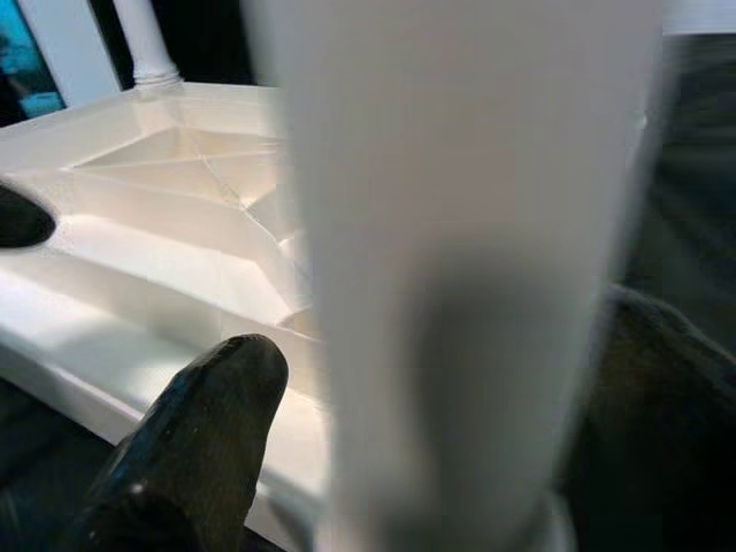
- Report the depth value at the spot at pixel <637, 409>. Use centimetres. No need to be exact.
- That's 7 centimetres.
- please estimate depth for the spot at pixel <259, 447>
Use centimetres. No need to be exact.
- Maybe 8 centimetres.
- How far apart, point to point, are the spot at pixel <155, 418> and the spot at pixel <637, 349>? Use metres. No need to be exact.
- ~0.07 metres
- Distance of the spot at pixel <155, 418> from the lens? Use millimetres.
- About 67 millimetres from the camera.
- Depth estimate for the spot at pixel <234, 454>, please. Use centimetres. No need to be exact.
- Close to 7 centimetres.
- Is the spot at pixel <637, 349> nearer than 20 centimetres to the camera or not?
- yes
